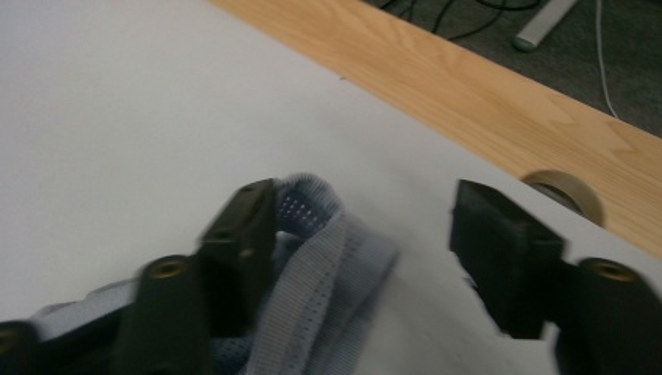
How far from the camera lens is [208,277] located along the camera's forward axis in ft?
0.23

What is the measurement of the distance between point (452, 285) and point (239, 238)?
128 mm

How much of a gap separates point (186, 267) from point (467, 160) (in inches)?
6.84

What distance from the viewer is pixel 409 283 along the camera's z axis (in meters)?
0.17

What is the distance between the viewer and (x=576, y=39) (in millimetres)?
1120

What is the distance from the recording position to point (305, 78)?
0.23 metres

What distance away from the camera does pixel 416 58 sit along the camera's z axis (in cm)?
26.5

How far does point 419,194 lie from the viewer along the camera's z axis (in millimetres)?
188

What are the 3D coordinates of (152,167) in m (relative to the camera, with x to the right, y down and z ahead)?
(-0.107, -0.012, 0.204)

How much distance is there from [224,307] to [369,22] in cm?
27.8

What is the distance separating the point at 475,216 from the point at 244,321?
0.210ft

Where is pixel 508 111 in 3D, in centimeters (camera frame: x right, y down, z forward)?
(12.5, -5.4, 23.7)

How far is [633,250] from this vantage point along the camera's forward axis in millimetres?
171

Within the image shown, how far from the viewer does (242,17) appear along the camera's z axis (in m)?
0.30

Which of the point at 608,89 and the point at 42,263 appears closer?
the point at 42,263

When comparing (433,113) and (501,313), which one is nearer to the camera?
(501,313)

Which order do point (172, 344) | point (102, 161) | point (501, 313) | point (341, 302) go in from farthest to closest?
point (102, 161) > point (341, 302) > point (501, 313) > point (172, 344)

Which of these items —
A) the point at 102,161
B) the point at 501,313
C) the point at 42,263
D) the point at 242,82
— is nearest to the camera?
the point at 501,313

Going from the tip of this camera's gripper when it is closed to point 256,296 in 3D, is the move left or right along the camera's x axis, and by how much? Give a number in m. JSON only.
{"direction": "left", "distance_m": 0.026}

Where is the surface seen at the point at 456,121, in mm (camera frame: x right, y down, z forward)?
(88, -47, 234)

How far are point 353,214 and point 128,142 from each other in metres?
0.15

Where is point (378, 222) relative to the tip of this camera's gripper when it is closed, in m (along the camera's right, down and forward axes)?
(0.017, 0.010, 0.069)

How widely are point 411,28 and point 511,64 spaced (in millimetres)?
985

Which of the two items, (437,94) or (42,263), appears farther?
(437,94)

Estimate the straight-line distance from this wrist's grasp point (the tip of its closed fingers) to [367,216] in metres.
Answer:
0.07

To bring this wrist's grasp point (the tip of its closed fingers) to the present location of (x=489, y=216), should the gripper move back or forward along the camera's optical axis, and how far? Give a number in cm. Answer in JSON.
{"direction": "back", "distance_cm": 2.8}

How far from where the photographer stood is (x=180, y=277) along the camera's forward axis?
6.4 centimetres
